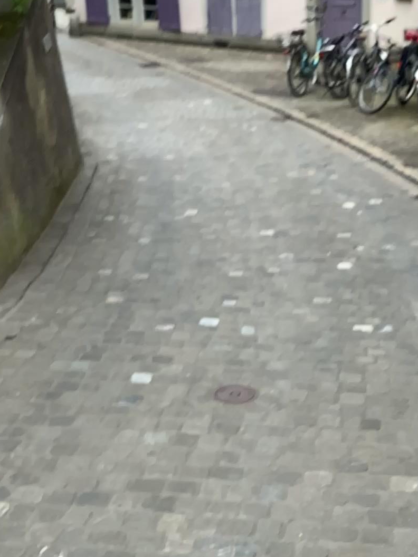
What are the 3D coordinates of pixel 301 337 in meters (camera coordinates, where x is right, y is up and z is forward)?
(0.43, -0.28, 3.98)

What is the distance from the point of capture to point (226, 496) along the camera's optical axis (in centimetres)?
273

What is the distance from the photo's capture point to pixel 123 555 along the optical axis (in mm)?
2460

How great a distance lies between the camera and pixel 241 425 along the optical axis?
3.17 m

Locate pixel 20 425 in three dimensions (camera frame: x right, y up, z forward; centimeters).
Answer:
(-69, -53, 321)

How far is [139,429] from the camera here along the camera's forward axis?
316 centimetres

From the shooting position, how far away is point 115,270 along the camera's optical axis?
4680mm

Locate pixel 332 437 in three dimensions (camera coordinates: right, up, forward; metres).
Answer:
(0.45, -0.57, 3.08)

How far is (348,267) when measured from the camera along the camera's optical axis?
15.5ft

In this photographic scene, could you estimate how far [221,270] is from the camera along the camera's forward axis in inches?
185

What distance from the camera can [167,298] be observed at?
4.38 metres

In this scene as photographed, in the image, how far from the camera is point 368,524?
2.56 m
